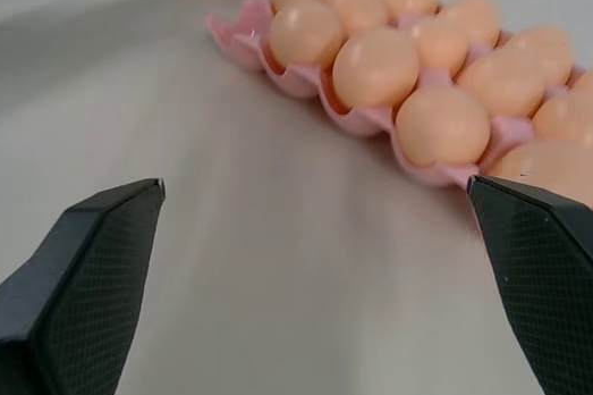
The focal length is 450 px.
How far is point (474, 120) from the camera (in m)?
0.191
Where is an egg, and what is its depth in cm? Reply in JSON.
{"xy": [442, 124], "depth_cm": 18.9}
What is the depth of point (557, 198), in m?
0.080
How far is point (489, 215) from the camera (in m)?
0.096
